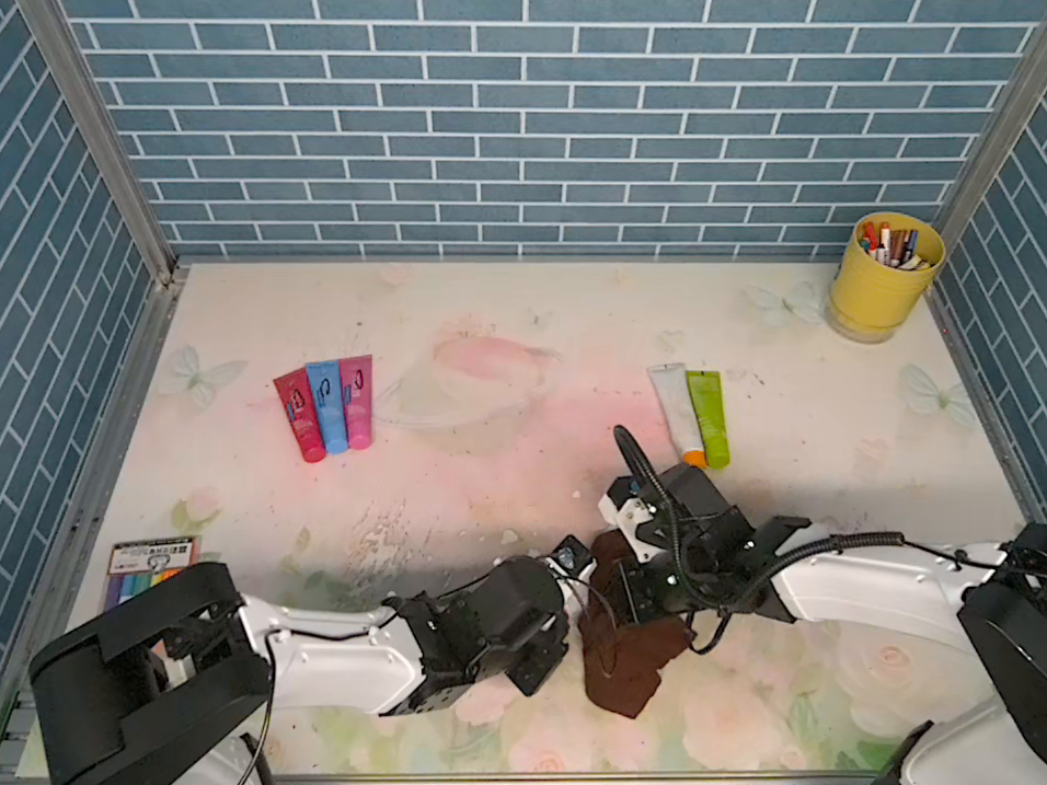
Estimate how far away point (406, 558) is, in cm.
93.1
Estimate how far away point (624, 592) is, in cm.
78.8
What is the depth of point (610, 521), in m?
0.857
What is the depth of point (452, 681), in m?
0.641
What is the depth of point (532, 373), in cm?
110.2
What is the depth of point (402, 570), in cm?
92.0
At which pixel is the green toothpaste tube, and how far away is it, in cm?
(708, 388), 107.8 cm
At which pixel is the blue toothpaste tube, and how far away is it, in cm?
(324, 376), 108.0 cm
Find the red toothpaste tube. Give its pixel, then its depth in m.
(295, 392), 1.061 m
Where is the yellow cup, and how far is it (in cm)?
(890, 257), 109.5 cm
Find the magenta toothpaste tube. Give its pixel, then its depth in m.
(356, 373), 1.081 m
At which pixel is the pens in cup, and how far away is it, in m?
(897, 246), 1.094 m
